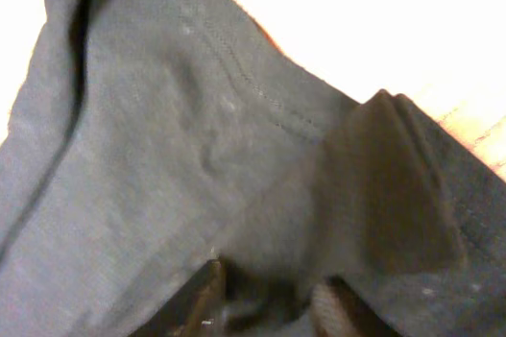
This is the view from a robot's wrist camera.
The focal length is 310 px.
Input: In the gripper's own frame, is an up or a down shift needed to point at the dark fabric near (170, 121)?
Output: The gripper should go up.
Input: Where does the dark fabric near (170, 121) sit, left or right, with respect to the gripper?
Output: My answer: left.
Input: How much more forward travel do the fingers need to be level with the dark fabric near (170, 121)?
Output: Around 59 millimeters forward.
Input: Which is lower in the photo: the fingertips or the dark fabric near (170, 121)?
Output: The fingertips are lower in the photo.
